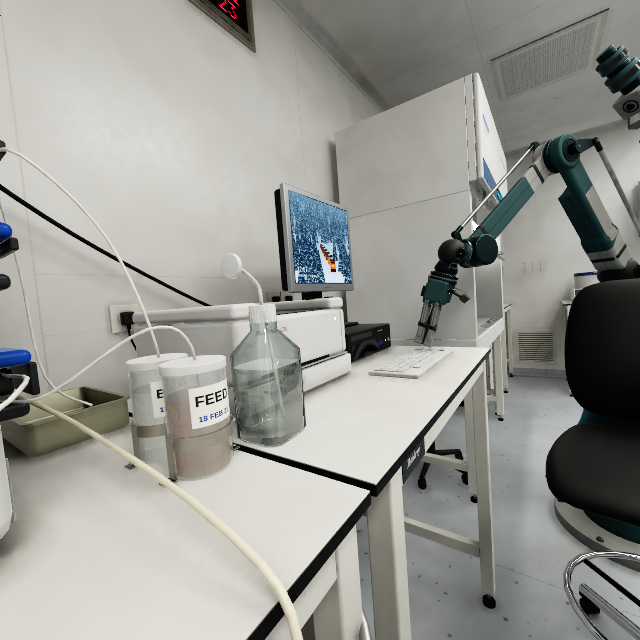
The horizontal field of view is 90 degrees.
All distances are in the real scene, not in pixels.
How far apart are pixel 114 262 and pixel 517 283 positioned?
4.188m

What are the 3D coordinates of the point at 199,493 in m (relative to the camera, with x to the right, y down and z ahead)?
(-0.138, 0.199, 0.368)

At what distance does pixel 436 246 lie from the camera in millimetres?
1639

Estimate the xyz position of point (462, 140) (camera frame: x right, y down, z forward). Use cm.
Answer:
(67.8, -85.5, 152.7)

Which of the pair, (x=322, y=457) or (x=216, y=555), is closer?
(x=216, y=555)

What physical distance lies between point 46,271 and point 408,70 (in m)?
2.552

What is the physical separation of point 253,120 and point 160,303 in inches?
37.72

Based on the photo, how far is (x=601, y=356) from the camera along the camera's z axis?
94.4 centimetres

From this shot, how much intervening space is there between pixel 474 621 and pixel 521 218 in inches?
156.12

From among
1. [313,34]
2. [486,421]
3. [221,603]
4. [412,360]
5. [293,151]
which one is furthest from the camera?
[313,34]

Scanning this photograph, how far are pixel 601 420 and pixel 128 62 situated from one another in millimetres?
1876

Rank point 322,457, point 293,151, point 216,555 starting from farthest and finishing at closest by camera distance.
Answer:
1. point 293,151
2. point 322,457
3. point 216,555

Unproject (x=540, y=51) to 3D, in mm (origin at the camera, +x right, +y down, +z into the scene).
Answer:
(1485, -1809, 2160)

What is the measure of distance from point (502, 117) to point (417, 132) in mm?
2033

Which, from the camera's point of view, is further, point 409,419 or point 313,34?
point 313,34

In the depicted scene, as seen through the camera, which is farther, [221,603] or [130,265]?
[130,265]

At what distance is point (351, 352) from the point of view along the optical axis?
1.015 metres

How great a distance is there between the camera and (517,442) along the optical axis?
7.474 feet

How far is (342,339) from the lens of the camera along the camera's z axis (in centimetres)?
87.9

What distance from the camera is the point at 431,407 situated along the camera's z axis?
586 millimetres

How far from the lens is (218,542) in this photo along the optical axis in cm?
28.9

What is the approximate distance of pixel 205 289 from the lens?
122.6 centimetres

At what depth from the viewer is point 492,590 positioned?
3.618ft
